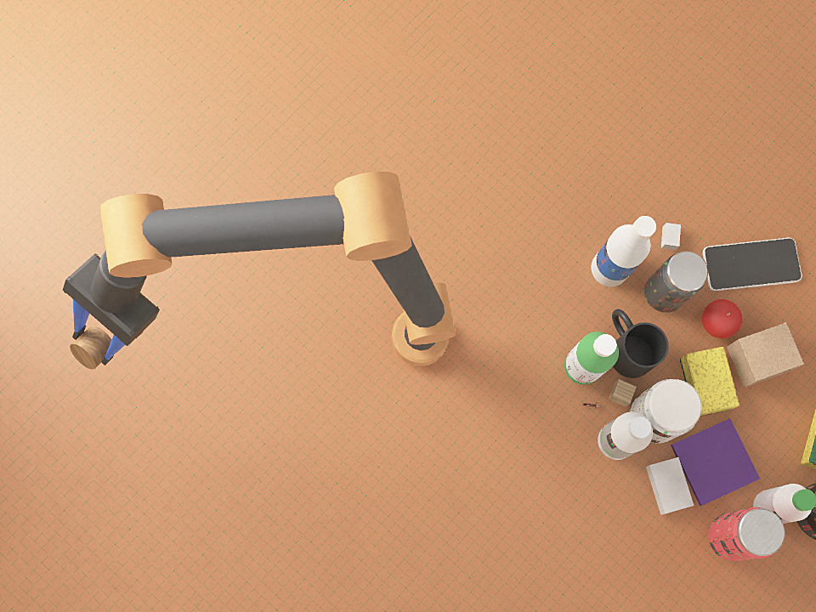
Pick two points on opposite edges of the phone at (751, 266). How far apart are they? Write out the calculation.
Actual span ≈ 7.3 cm
Opposite edges: (749, 241), (754, 287)
Span in the image = √((754 - 749)² + (287 - 241)²) = 46 px
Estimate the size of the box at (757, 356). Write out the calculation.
Actual span ≈ 9.5 cm
Opposite edges: (734, 365), (795, 344)
Span in the image = √((795 - 734)² + (365 - 344)²) = 65 px
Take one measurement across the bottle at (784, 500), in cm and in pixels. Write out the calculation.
Actual span ≈ 5.1 cm
Opposite edges: (777, 515), (794, 484)
Span in the image = √((794 - 777)² + (515 - 484)²) = 35 px
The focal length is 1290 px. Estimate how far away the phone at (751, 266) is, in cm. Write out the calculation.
Depth = focal length × actual span / span in the image = 1290 × 7.3 / 46 = 204.7 cm
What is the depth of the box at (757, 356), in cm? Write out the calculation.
Depth = focal length × actual span / span in the image = 1290 × 9.5 / 65 = 188.5 cm
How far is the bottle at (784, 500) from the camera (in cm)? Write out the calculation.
Depth = focal length × actual span / span in the image = 1290 × 5.1 / 35 = 188.0 cm
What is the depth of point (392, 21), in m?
2.080
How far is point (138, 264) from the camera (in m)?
1.340
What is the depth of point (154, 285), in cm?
196.0
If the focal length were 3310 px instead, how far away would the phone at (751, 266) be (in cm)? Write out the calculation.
Depth = focal length × actual span / span in the image = 3310 × 7.3 / 46 = 525.3 cm
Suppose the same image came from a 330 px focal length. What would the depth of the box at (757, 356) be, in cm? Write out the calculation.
Depth = focal length × actual span / span in the image = 330 × 9.5 / 65 = 48.2 cm
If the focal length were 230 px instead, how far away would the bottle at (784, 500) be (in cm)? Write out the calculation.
Depth = focal length × actual span / span in the image = 230 × 5.1 / 35 = 33.5 cm
